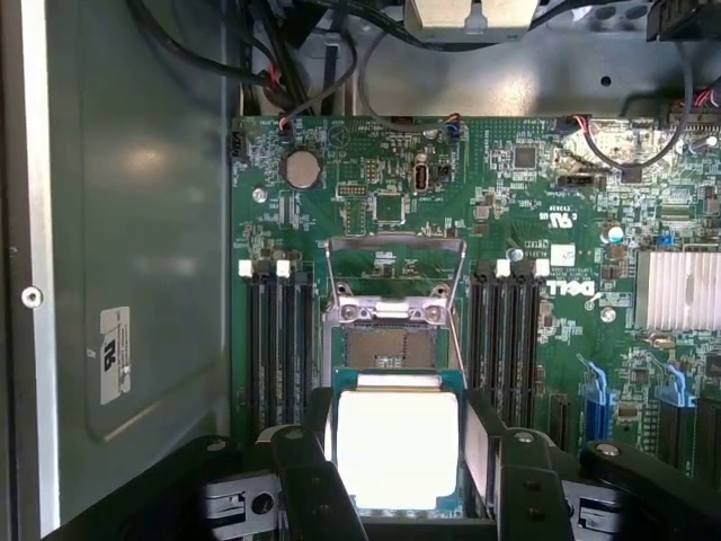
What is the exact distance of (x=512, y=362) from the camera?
0.24m

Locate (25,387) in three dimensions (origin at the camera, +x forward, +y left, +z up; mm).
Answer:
(102, 78, -26)

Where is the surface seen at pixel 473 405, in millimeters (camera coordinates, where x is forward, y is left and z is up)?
(131, -34, -38)

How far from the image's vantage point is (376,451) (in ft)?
0.44

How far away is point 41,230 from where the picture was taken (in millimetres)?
100

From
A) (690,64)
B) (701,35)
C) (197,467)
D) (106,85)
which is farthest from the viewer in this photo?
(690,64)

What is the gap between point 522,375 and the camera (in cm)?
24.4

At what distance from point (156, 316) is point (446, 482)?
123 millimetres

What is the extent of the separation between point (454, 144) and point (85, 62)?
6.84 inches

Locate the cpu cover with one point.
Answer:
(395, 242)

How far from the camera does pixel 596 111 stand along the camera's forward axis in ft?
0.82

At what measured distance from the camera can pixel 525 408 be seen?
245mm

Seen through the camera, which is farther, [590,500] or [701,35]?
[701,35]

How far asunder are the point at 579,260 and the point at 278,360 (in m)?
0.18

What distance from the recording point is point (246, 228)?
9.82 inches

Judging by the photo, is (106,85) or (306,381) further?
(306,381)

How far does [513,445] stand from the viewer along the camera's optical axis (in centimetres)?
10.1
